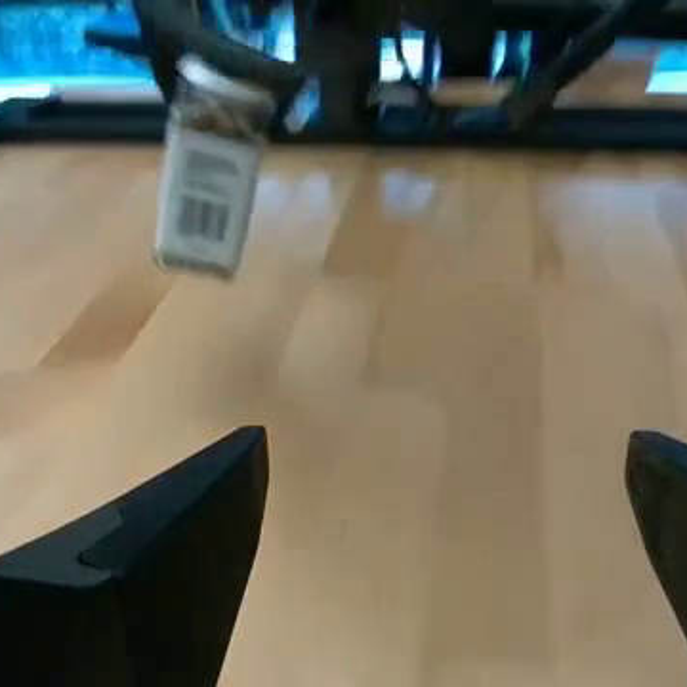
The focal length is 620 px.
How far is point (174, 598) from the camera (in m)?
0.070
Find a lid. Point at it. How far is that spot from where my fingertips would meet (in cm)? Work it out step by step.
Where the fingertips would meet: at (433, 458), depth ≈ 11.0 cm
Lid: at (237, 92), depth ≈ 26.7 cm
Forward = object depth − fingertip depth = 26.7 − 11.0 = 15.7 cm
Right of the fingertips ≈ -7.0 cm
Down from the fingertips ≈ -13.1 cm
Total distance = √(forward² + right² + down²) = √(15.7² + (-7.0)² + (-13.1)²) = 21.6 cm
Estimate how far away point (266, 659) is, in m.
0.225
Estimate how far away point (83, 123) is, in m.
0.610
